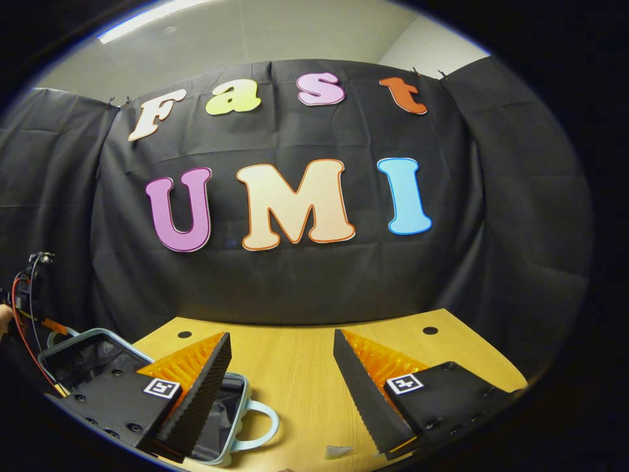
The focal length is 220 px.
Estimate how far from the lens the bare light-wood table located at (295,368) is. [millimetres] approx. 442 millimeters
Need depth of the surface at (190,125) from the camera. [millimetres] approx. 575 millimeters
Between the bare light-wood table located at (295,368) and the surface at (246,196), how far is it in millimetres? approx. 583 millimeters
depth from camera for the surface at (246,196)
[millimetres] approx. 610 millimeters
